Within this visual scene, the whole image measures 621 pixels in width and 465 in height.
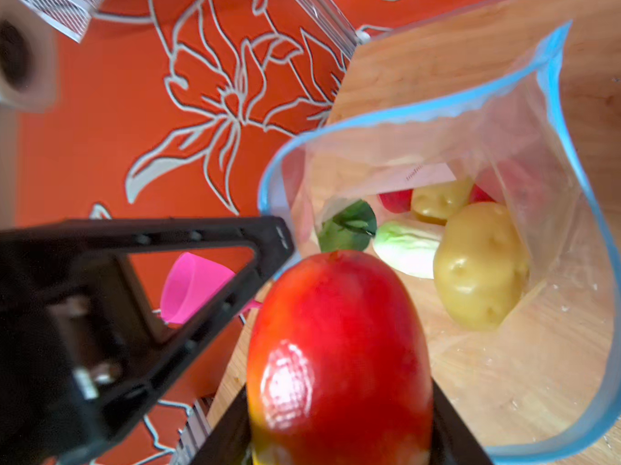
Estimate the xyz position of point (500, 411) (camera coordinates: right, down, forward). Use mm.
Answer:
(165, 144, 255)

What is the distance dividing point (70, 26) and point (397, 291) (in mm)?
488

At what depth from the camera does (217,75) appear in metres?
0.517

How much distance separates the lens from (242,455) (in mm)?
69

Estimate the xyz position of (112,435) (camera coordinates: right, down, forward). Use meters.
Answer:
(-0.057, 0.055, 0.099)

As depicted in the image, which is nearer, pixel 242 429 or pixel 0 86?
pixel 242 429

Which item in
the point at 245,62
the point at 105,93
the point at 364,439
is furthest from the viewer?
the point at 245,62

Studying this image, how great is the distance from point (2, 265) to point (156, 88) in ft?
1.516

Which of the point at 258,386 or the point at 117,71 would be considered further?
the point at 117,71

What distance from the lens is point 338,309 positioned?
67 mm

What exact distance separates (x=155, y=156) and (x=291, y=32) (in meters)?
0.328

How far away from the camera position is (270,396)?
68 millimetres

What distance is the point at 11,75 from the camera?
109 mm

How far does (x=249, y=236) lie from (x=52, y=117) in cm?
44.9

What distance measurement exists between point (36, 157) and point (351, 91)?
472 millimetres

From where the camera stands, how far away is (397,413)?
0.063 meters

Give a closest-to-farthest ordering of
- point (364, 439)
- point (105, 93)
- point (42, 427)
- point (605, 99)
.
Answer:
point (364, 439) < point (42, 427) < point (605, 99) < point (105, 93)

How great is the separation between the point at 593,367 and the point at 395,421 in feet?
0.856

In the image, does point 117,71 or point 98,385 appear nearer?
point 98,385

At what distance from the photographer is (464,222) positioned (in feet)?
0.750

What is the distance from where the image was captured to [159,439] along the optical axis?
60.4 centimetres

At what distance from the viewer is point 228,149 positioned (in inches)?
21.82

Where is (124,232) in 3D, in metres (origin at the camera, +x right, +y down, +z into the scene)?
(-0.058, 0.000, 0.104)
